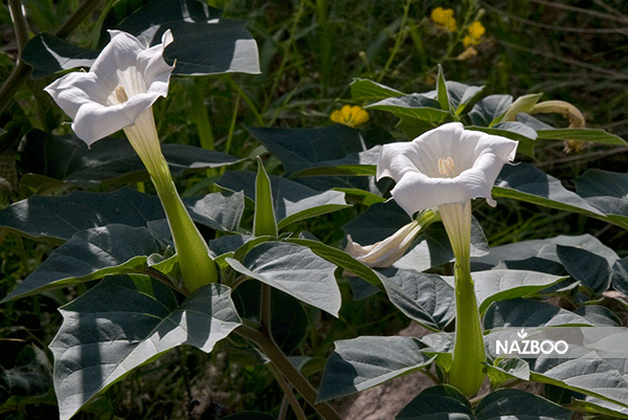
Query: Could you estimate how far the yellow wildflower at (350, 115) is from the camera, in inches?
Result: 33.3 in
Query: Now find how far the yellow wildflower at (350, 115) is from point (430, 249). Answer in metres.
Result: 0.264 m
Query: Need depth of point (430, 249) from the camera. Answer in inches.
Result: 23.7 in
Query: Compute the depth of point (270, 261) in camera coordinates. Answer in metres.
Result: 0.491 m
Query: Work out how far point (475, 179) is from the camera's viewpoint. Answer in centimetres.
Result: 44.0 cm
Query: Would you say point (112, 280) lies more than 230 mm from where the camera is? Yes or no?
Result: Yes
